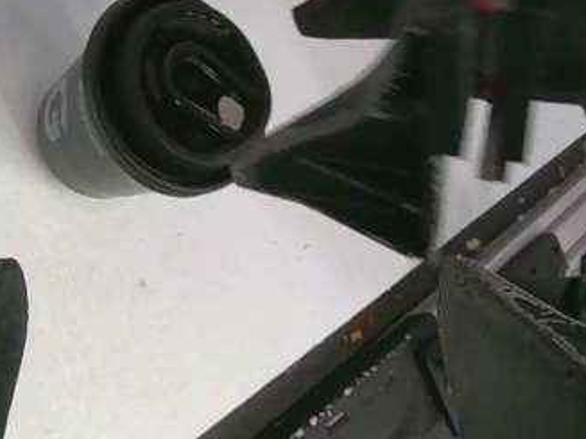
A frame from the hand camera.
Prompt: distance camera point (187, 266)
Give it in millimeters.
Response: Its depth is about 427 millimeters.

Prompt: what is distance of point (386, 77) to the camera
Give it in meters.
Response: The camera is 0.218 meters from point (386, 77).

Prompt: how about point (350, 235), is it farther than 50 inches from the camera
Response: No

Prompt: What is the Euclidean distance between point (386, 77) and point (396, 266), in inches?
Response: Around 13.1 inches, point to point.

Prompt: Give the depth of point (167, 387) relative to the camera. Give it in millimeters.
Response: I'd estimate 408 millimeters.

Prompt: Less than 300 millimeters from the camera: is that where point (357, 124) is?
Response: Yes

